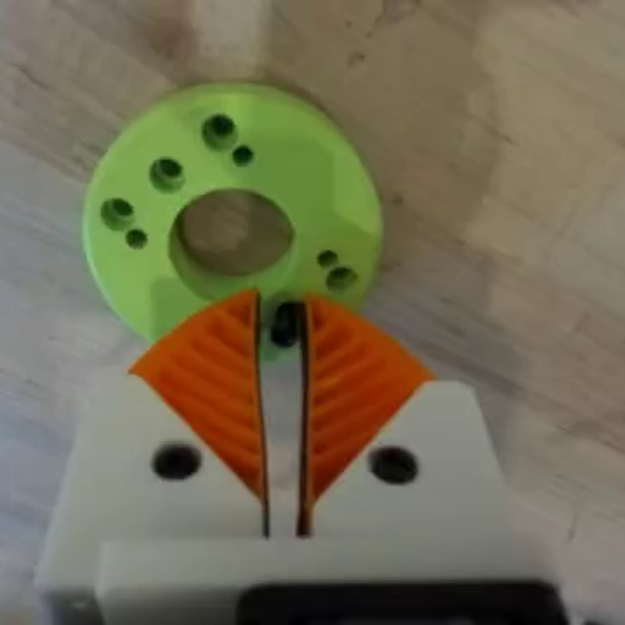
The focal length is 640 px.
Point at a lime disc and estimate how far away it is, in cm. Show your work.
Pixel: (155, 207)
Opposite edges: (81, 228), (372, 181)
Span in the image = sqrt((372 - 81)^2 + (228 - 181)^2) = 295 px
Real span: about 8.6 cm
Depth = focal length * real span / span in the image = 640 * 8.6 / 295 = 18.7 cm
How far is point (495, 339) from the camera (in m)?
0.23
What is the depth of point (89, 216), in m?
0.18
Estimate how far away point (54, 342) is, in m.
0.23
